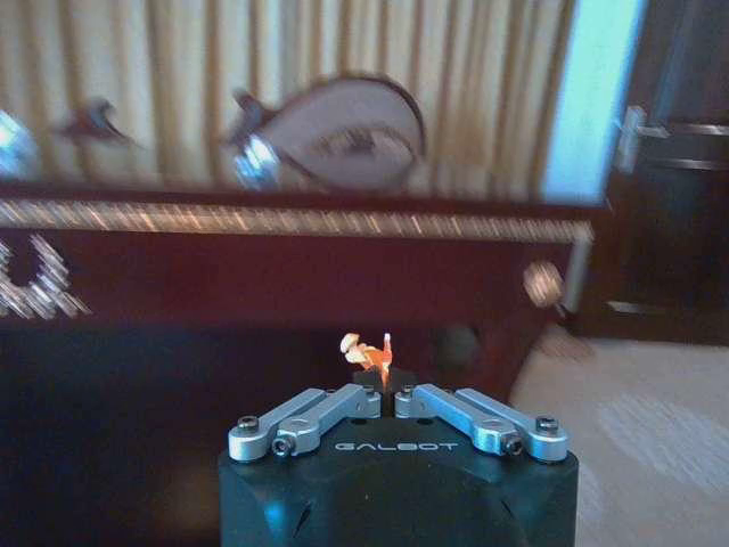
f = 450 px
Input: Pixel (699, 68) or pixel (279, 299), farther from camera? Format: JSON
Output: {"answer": "pixel (699, 68)"}
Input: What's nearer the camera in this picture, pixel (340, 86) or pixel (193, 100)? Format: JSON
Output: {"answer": "pixel (340, 86)"}
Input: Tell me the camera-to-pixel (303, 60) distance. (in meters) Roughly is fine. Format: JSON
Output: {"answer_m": 2.3}
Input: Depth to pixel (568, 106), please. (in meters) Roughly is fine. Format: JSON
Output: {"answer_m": 2.1}
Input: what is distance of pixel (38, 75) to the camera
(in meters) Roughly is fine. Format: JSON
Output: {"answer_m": 2.1}
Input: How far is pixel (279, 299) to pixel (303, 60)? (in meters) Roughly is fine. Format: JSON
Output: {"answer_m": 2.2}
